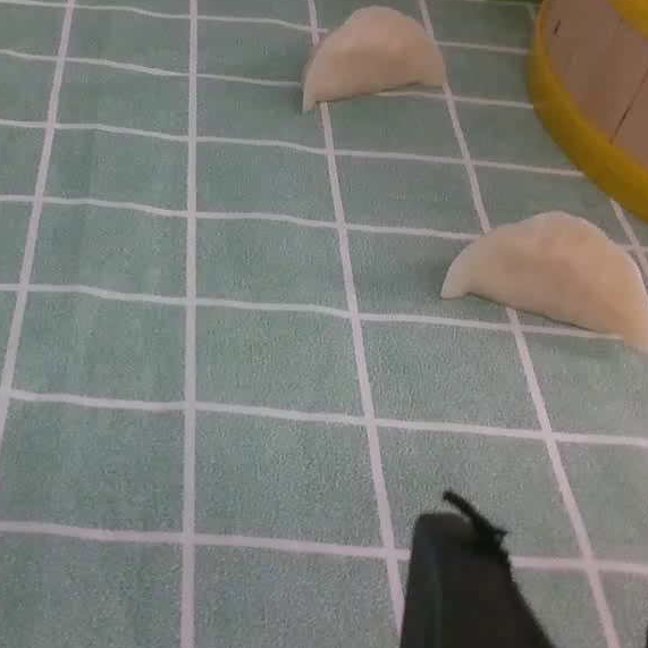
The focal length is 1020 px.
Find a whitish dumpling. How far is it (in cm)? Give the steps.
Pixel: (540, 266)
Edges: (468, 245), (646, 293)
Size in pixels = sqrt((646 - 468)**2 + (293 - 245)**2) = 184 px
Actual size ~ 5.1 cm
Depth = focal length * actual size / size in pixels = 1020 * 5.1 / 184 = 28.3 cm
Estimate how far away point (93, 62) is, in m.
0.363
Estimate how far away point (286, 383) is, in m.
0.269
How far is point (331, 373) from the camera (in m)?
0.273
